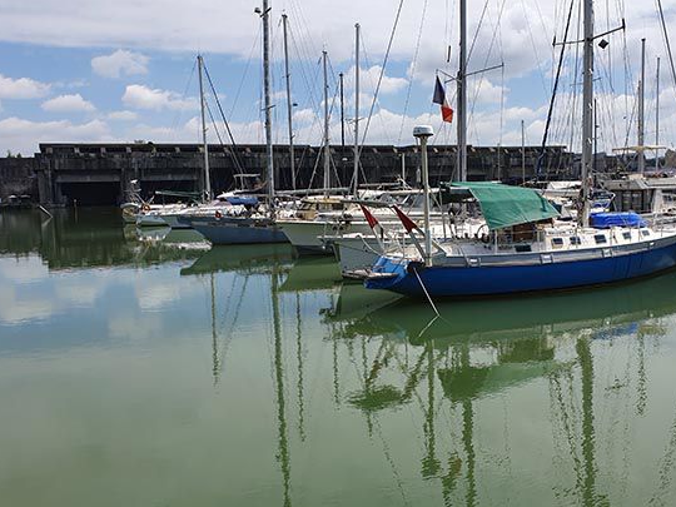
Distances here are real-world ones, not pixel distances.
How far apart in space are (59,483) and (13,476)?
2.69 feet

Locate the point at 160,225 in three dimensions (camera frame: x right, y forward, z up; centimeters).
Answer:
(-1357, 5218, 212)

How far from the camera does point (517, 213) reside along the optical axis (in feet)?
59.3

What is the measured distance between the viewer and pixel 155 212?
52143 millimetres

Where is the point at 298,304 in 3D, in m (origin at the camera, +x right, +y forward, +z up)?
(-1.21, 20.72, -1.59)

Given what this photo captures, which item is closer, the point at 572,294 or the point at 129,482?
the point at 129,482

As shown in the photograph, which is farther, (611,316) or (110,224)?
(110,224)

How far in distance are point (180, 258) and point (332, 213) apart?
27.0ft

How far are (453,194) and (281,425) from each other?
11.1 metres

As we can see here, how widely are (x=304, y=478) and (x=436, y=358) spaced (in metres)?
6.25

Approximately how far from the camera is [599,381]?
41.3 feet

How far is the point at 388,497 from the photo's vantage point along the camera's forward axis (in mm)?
8218

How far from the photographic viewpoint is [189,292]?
23.5 metres

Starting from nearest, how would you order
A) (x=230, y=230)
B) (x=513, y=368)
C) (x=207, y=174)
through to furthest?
(x=513, y=368) → (x=230, y=230) → (x=207, y=174)

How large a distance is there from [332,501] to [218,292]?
51.5 feet

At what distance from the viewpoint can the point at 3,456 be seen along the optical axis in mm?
10097

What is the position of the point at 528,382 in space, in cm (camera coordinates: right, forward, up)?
(373, 1277, -252)

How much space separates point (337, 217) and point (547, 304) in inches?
487

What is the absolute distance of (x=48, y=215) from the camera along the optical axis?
6619cm

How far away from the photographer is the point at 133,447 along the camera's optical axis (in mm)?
10138

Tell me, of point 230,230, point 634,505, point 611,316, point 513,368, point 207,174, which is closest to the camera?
point 634,505

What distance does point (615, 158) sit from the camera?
5560 centimetres

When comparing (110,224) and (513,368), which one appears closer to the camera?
(513,368)
